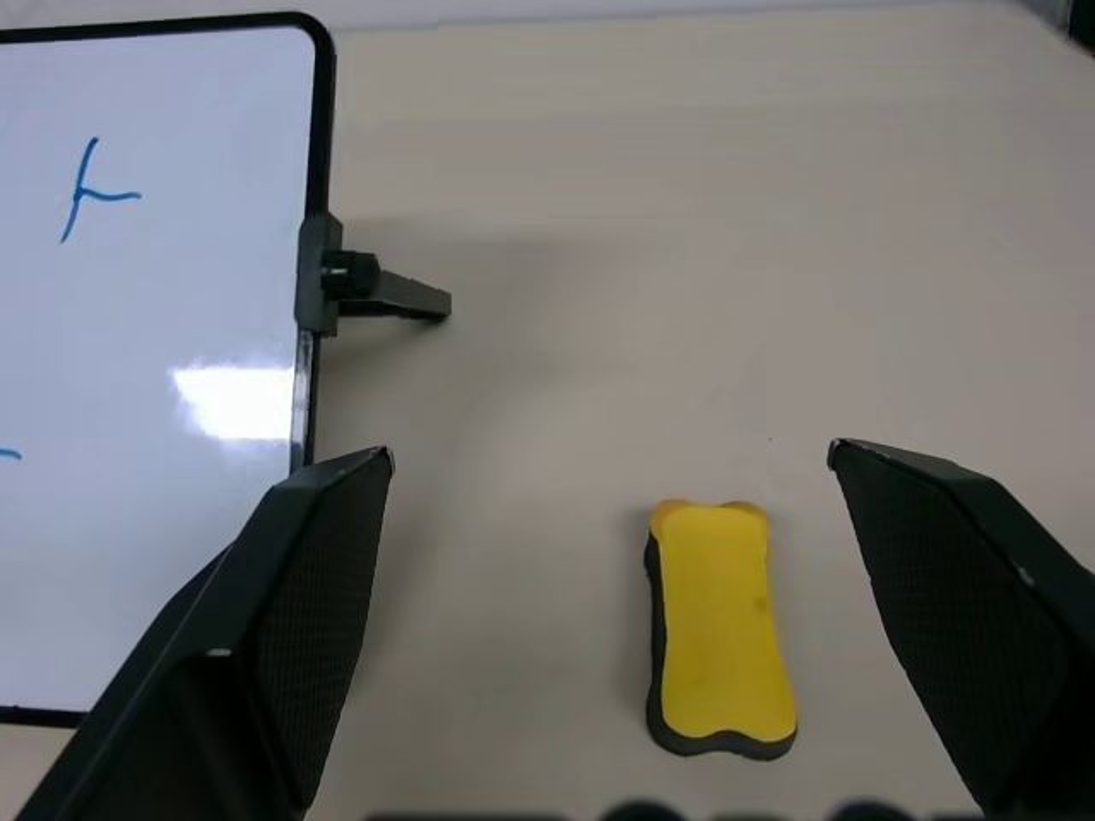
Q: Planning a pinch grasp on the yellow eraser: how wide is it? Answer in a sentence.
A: My estimate is 3.4cm.
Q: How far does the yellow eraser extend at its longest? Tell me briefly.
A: Somewhere around 7.0cm.
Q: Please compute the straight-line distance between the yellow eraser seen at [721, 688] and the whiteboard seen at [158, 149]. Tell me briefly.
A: Best guess: 22.4cm.
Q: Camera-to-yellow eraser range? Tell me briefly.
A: 18.3cm or so.
